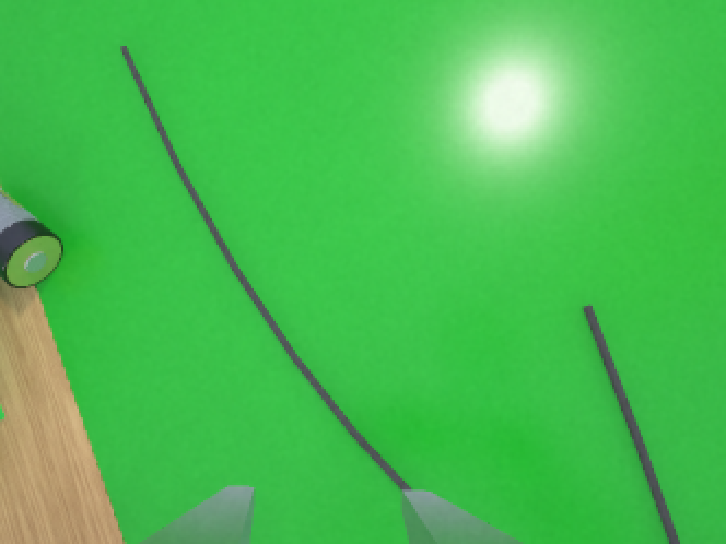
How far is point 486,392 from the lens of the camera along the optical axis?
0.768 feet

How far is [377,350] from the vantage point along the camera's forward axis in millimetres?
244

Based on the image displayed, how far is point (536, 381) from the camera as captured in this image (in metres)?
0.23

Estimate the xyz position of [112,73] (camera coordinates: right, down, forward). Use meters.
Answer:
(-0.130, -0.103, 0.285)

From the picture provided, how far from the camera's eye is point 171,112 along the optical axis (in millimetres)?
276

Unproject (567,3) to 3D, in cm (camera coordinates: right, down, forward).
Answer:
(8.2, -10.8, 24.7)

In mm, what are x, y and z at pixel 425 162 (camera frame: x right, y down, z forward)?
(26, -46, 250)

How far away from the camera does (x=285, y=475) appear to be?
0.803 ft

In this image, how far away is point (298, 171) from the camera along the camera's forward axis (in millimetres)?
260

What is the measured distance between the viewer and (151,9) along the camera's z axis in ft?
0.93

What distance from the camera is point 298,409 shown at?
0.25 metres

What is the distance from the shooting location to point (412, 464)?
23.6 centimetres
